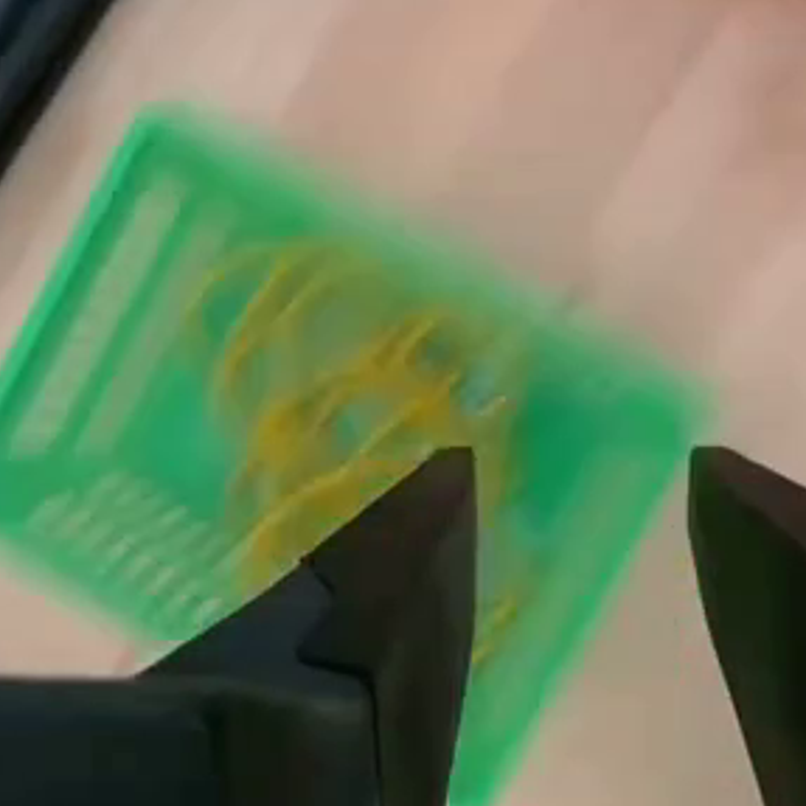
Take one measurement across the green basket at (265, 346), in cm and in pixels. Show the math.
True size ≈ 15.5 cm
Opposite edges: (39, 298), (596, 613)
Size in pixels = √((596 - 39)² + (613 - 298)²) = 640 px
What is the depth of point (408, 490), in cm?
9.2
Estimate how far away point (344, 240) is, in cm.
24.6
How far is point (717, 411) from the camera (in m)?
0.26
